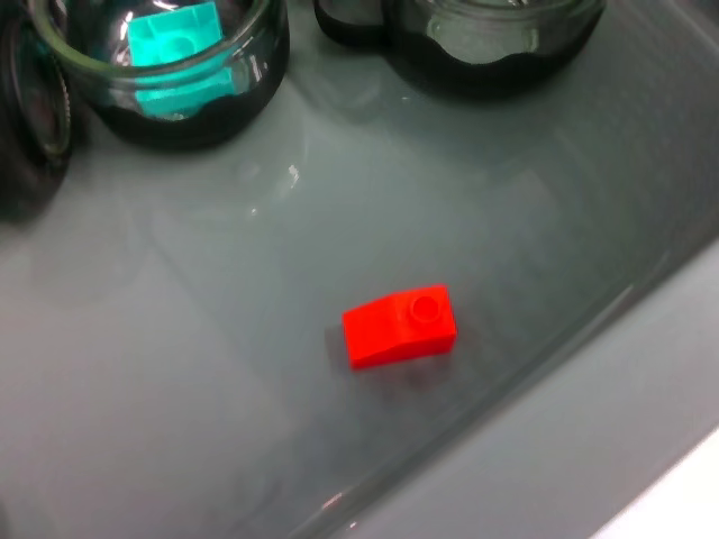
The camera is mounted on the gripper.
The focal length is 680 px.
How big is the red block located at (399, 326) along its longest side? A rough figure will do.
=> My estimate is 3 centimeters.
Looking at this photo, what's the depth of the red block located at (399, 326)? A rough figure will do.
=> That's 19 centimeters.
